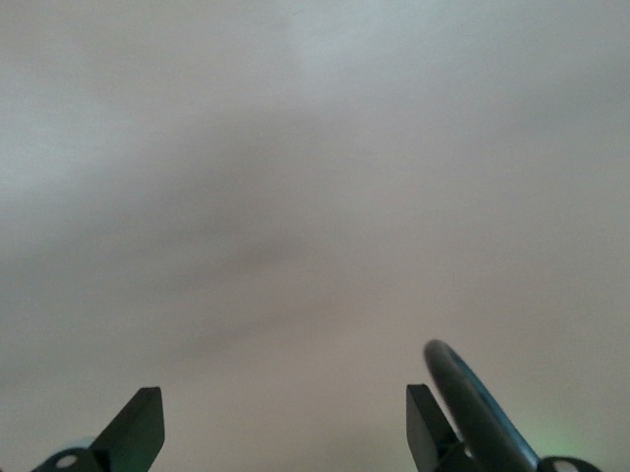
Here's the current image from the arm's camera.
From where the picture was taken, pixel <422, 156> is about 45 cm away.
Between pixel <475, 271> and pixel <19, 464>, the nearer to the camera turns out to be pixel <475, 271>.
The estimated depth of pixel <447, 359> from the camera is 41 cm.
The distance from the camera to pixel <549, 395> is 58 cm.
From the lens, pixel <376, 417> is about 58 cm away.
